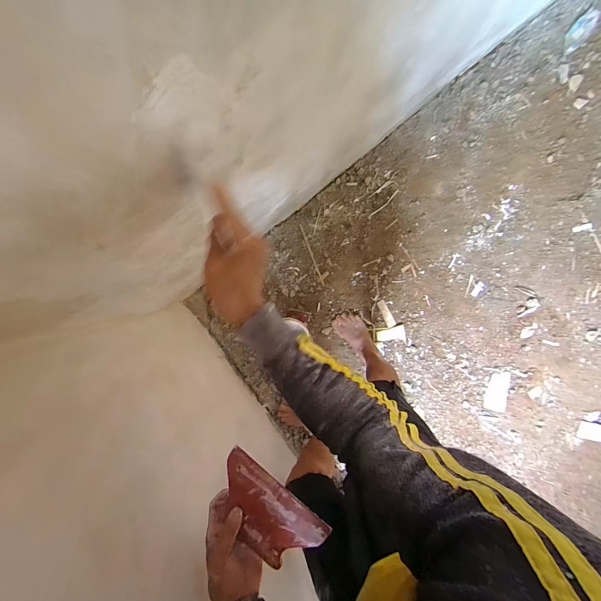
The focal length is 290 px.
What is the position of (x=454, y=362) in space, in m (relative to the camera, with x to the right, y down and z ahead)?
(0.645, 0.258, 1.209)

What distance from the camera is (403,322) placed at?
121.2 cm

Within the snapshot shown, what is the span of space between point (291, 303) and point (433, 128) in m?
0.87

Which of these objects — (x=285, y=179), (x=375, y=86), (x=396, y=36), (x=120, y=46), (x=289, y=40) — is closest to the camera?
(x=120, y=46)

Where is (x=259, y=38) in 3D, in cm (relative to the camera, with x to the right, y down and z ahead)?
(-3.6, -22.9, 24.7)

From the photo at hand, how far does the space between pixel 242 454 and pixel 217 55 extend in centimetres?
47.1

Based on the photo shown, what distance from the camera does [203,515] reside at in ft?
1.64

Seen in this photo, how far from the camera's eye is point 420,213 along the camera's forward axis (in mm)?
1143

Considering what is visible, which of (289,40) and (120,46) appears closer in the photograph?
(120,46)

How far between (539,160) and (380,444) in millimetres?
1394

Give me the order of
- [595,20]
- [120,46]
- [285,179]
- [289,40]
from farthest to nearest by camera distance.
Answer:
[595,20] > [285,179] > [289,40] > [120,46]

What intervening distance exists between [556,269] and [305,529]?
53.87 inches

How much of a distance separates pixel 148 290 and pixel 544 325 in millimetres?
1474

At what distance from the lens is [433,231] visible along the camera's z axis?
1146 millimetres

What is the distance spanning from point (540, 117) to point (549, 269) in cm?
59.8

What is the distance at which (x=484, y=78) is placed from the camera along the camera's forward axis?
3.578 feet

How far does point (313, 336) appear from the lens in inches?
46.53

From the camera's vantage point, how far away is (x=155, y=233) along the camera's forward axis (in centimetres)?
42.4

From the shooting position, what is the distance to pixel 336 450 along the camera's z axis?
35.3cm

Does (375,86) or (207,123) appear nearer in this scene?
(207,123)

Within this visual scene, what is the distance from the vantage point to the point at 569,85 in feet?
3.67

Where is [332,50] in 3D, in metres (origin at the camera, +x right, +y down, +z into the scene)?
(0.038, -0.299, 0.339)

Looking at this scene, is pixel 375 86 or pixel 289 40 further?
pixel 375 86
